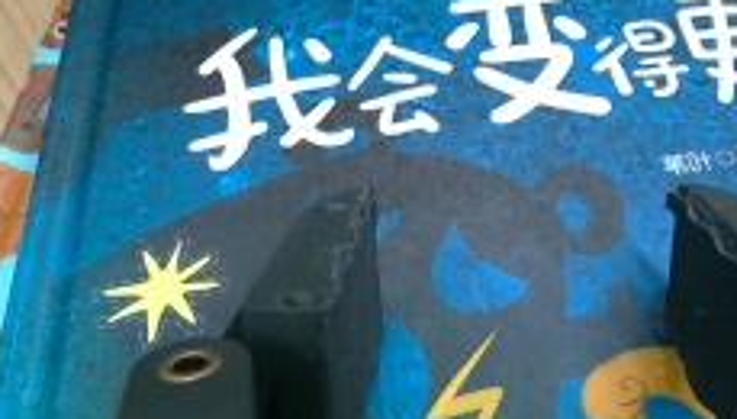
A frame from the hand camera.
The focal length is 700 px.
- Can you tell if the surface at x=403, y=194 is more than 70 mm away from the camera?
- yes
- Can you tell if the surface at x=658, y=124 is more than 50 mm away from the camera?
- yes
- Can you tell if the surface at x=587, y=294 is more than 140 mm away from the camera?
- no
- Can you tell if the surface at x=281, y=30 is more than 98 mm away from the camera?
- yes
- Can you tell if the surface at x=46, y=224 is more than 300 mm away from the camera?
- no
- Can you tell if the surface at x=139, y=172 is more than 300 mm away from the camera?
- no
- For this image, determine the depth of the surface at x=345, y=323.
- roughly 78 mm
